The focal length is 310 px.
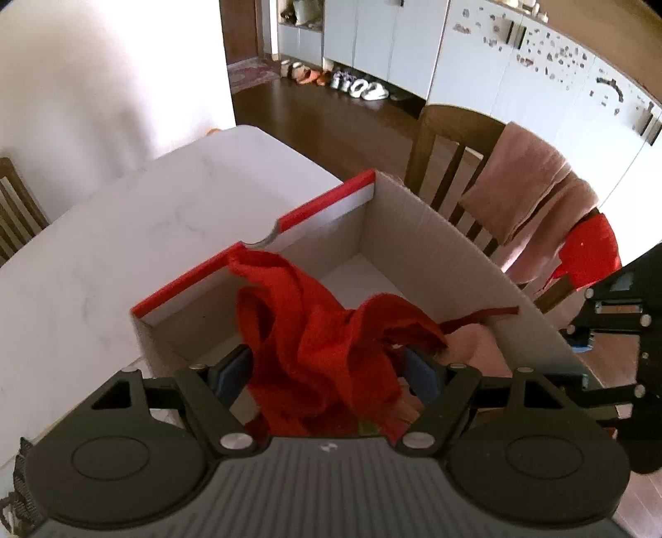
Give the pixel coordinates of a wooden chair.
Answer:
(451,166)

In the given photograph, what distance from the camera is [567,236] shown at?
15.26 inches

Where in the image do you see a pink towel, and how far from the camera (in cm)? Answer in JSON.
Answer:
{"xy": [534, 186], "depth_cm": 41.5}

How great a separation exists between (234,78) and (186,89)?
5.095ft

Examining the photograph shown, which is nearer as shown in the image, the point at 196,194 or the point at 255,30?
the point at 196,194

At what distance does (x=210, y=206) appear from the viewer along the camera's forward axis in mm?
344

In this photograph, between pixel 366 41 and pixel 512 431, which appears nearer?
pixel 512 431

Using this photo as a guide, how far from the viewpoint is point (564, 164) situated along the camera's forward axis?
0.377 meters

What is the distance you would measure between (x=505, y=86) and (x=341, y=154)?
98.2 centimetres

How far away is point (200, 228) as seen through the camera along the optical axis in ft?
1.070

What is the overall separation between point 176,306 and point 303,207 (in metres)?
0.110

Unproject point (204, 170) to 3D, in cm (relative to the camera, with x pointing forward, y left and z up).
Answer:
(38.0, 16.8, 14.5)

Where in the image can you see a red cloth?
(315, 327)

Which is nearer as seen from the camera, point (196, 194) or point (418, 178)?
point (196, 194)

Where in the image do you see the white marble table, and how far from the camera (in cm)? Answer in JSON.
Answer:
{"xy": [124, 232], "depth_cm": 32.0}

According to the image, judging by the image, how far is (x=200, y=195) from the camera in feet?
1.162

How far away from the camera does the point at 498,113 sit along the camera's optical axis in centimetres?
130.3

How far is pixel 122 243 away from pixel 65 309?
0.355 feet

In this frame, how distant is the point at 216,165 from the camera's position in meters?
0.385

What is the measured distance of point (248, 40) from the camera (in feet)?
6.972

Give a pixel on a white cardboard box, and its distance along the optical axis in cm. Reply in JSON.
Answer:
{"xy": [435, 232], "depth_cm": 21.7}

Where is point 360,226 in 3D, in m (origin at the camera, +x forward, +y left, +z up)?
(0.279, -0.029, 0.046)
